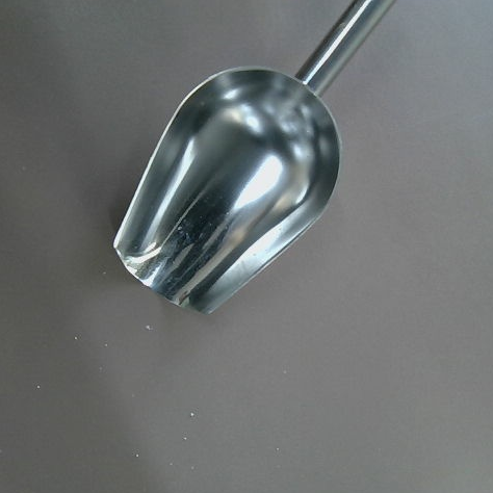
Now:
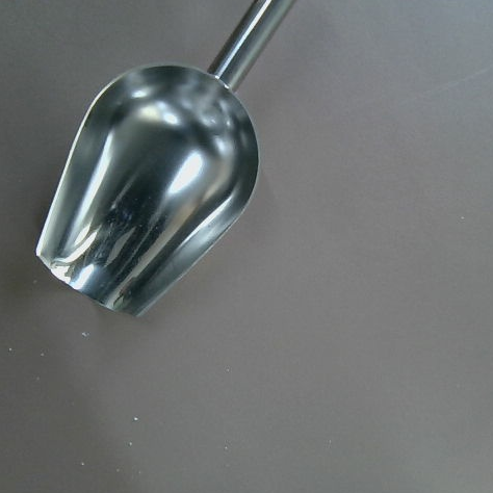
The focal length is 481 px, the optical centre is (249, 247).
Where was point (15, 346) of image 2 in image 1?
[80, 335]
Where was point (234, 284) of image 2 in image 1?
[296, 288]
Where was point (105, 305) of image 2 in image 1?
[172, 301]
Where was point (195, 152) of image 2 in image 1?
[272, 156]
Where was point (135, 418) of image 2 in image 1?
[192, 413]
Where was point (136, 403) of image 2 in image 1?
[193, 398]
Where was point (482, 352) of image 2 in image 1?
out of view
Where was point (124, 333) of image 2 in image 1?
[186, 329]
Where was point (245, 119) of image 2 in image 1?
[329, 125]
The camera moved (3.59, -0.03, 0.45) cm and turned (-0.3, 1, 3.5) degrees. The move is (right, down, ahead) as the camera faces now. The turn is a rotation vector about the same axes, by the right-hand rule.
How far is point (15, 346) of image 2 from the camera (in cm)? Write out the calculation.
Match in image 1: (80, 335)
Lens distortion: small
With the camera's turn undone = (80, 335) rotated by (0.3, -1, -3.5) degrees = (76, 343)
Disparity in x = 76 − 15 = 61 px
Pixels from centre = 76 − 249 = -173 px
Depth = (focal length × move right − pixels from centre × move ahead) ÷ disparity = (481 × 3.59 − (-173) × 0.45) ÷ 61 = (1726.79 − (-77.85)) ÷ 61 = 1804.64 ÷ 61 = 29.6 cm
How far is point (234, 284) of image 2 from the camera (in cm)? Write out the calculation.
Match in image 1: (296, 288)
Lens distortion: small
With the camera's turn undone = (296, 288) rotated by (0.3, -1, -3.5) degrees = (290, 283)
Disparity in x = 290 − 234 = 56 px
Pixels from centre = 290 − 249 = 41 px
Depth = (focal length × move right − pixels from centre × move ahead) ÷ disparity = (481 × 3.59 − 41 × 0.45) ÷ 56 = (1726.79 − 18.45) ÷ 56 = 1708.34 ÷ 56 = 30.5 cm
